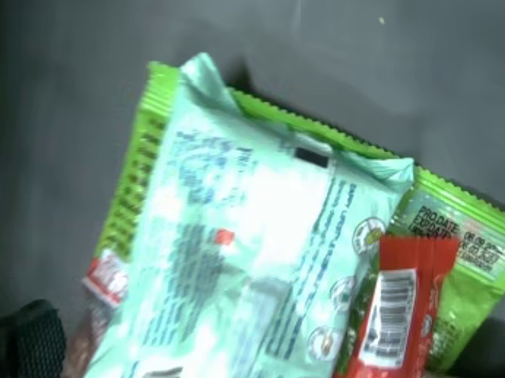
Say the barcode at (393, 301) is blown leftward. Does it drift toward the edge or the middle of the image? The middle.
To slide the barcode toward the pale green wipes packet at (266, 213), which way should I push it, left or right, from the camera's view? Left.
